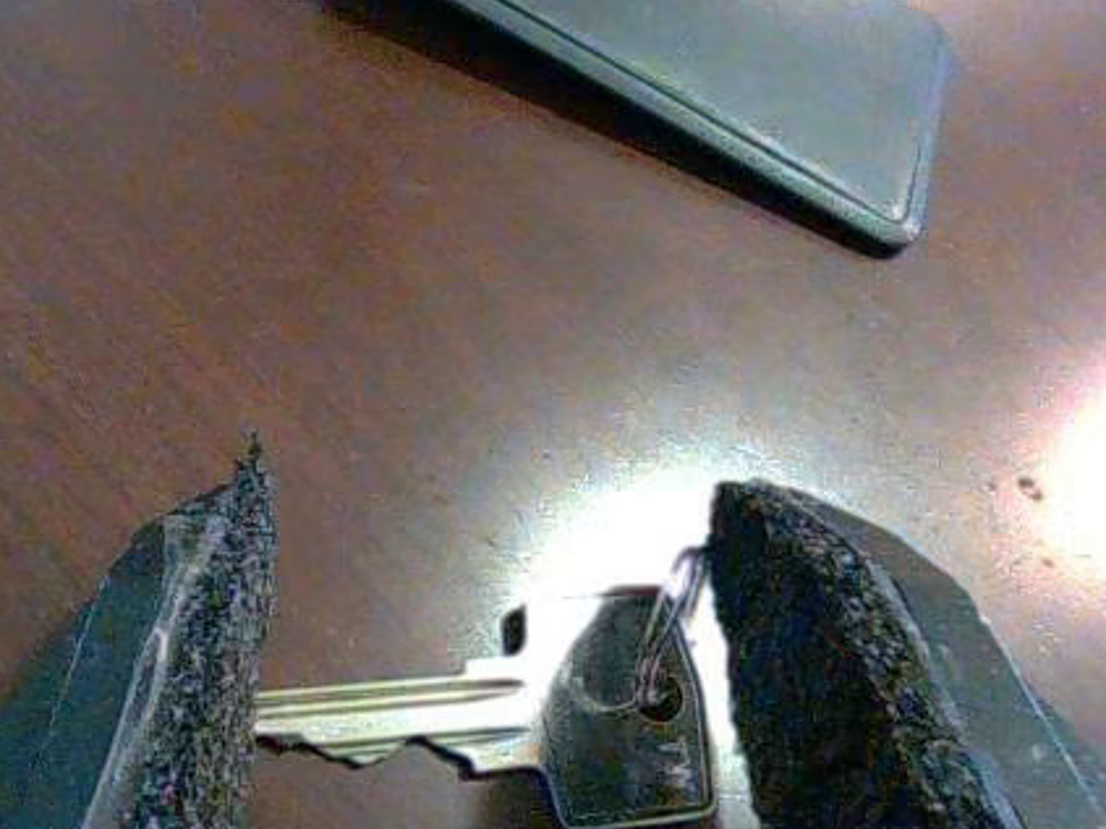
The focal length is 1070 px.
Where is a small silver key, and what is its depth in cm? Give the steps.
Position in the image: (553, 707)
Edges: (326, 755), (698, 698)
Span in the image = √((698 − 326)² + (755 − 698)²) = 376 px
True span ≈ 4.3 cm
Distance from the camera = focal length × true span ÷ span in the image = 1070 × 4.3 ÷ 376 = 12.2 cm
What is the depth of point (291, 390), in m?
0.13
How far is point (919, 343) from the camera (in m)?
0.16
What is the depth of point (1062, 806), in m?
0.07
